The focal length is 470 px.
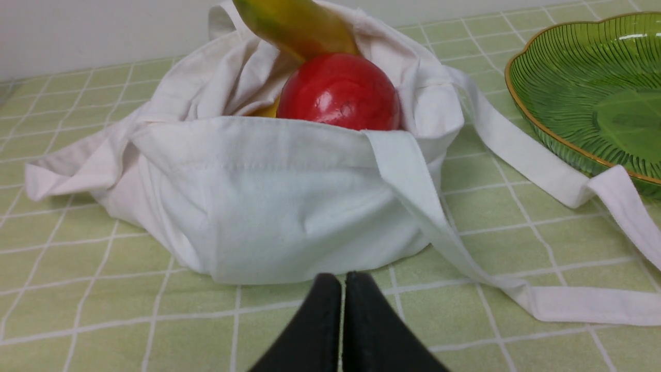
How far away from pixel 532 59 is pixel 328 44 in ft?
0.698

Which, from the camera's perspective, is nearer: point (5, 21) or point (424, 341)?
point (424, 341)

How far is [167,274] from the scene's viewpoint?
298 mm

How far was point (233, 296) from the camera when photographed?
281 millimetres

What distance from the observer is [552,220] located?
0.993 ft

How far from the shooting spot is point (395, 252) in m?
0.277

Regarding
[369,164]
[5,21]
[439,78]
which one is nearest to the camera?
[369,164]

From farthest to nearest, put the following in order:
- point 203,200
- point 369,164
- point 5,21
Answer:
point 5,21, point 369,164, point 203,200

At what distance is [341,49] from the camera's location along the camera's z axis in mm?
299

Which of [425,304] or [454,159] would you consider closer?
[425,304]

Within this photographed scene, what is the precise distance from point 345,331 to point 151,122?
197 mm

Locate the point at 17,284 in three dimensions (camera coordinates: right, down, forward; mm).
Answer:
(-204, 60, 301)

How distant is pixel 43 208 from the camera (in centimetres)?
35.4

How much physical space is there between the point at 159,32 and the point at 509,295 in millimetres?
430

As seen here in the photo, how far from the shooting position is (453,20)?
0.538 metres

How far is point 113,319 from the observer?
0.908ft

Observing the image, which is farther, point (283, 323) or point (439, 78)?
point (439, 78)

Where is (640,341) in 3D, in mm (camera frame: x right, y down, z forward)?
(157, 76, 238)

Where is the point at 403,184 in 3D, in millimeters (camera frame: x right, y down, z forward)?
(34, -3, 224)

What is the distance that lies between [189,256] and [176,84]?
11.3 cm

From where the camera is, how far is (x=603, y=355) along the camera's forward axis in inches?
9.23

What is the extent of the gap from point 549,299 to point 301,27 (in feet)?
0.677

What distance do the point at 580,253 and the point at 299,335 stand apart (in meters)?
0.250
